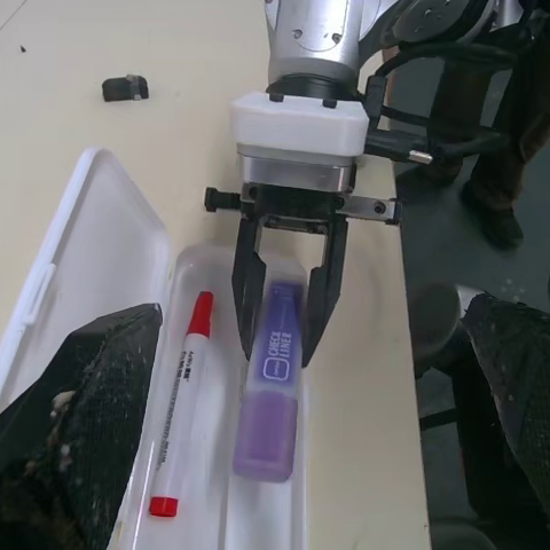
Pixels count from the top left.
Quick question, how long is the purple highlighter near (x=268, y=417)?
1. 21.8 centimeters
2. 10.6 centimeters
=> 2.
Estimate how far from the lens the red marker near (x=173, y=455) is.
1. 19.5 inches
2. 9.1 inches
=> 2.
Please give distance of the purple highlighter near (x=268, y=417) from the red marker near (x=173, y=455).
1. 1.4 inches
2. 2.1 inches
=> 2.
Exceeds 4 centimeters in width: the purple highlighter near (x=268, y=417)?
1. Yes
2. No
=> 2.
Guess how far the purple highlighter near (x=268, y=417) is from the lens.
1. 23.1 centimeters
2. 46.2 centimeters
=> 1.
